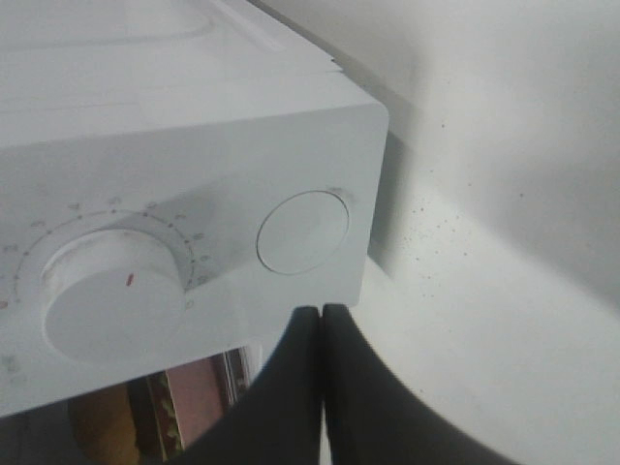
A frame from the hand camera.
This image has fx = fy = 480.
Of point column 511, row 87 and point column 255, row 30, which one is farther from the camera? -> Point column 255, row 30
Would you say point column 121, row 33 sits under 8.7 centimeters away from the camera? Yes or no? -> No
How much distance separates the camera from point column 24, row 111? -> 12.4 centimeters
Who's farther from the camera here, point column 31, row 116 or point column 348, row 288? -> Point column 348, row 288
